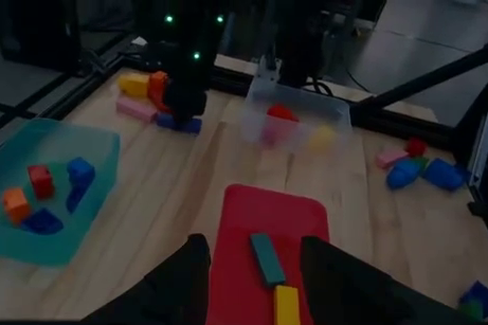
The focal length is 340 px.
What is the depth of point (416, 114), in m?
0.780
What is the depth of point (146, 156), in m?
0.540
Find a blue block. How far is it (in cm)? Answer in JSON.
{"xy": [480, 292], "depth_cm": 41.9}
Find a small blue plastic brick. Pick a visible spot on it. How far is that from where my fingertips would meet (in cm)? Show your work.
Where the fingertips would meet: at (258, 253), depth ≈ 11.0 cm
Small blue plastic brick: at (441, 174), depth ≈ 59.8 cm
Forward = object depth − fingertip depth = 59.8 − 11.0 = 48.8 cm
Right of the fingertips ≈ 36.8 cm
Down from the fingertips ≈ -5.4 cm
Distance = √(forward² + right² + down²) = √(48.8² + 36.8² + (-5.4)²) = 61.4 cm
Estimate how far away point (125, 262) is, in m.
0.399
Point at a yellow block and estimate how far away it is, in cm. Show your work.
Position in the image: (133, 83)
Edges: (119, 85), (147, 85)
Size in the image = 147 − 119 = 28 px
Physical size ≈ 5.5 cm
Depth = focal length × physical size ÷ size in the image = 340 × 5.5 ÷ 28 = 66.8 cm
